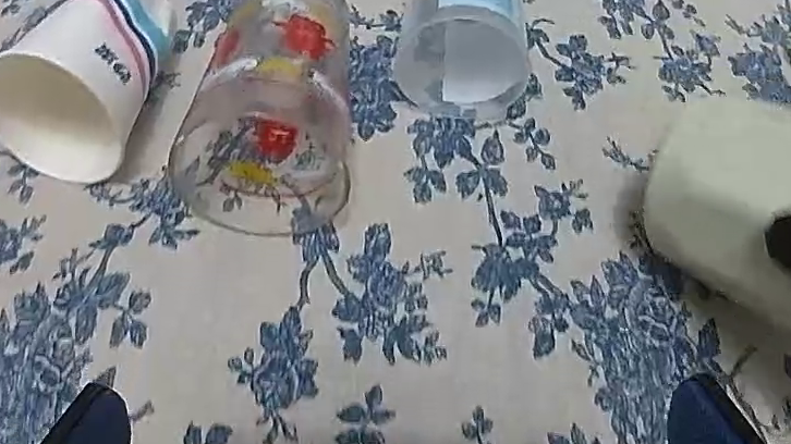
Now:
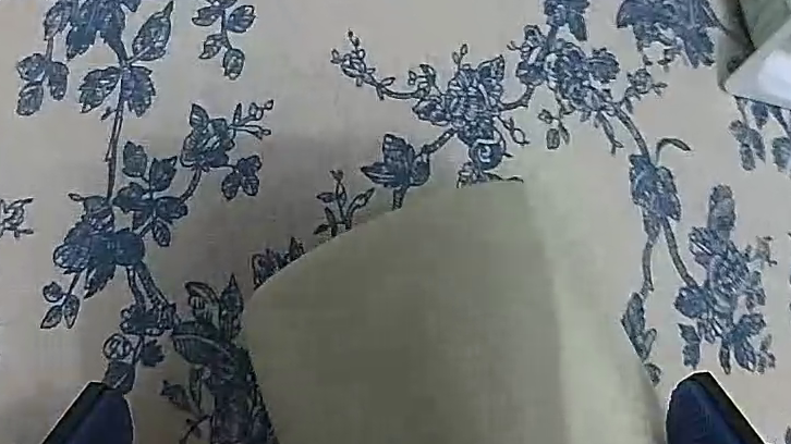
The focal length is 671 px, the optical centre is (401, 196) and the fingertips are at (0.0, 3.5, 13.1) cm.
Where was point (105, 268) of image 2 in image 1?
[512, 282]
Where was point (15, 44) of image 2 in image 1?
[397, 161]
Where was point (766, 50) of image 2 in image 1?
out of view
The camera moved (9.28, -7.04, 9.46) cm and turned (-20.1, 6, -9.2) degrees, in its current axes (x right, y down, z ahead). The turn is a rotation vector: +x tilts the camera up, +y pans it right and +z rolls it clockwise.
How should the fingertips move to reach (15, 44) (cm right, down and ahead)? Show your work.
Same point in image 1: (397, 161)
Lens distortion: too large to triangulate
Depth ≈ 17.0 cm
Right of the camera ≈ -11.4 cm
Down from the camera ≈ -4.5 cm
Offset = (right, down, depth) - fingertips = (-11.4, -4.5, 17.0) - (0.0, 3.5, 13.1) = (-11.4, -8.0, 3.9) cm
If I closed now, would that point be between the fingertips? no
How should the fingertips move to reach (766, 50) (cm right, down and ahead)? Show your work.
Same point in image 1: out of view, so can't triangulate
Depth ≈ 19.8 cm
Right of the camera ≈ 12.3 cm
Down from the camera ≈ -4.9 cm
Offset = (right, down, depth) - fingertips = (12.3, -4.9, 19.8) - (0.0, 3.5, 13.1) = (12.3, -8.4, 6.7) cm
If I closed now, would that point be between the fingertips? no
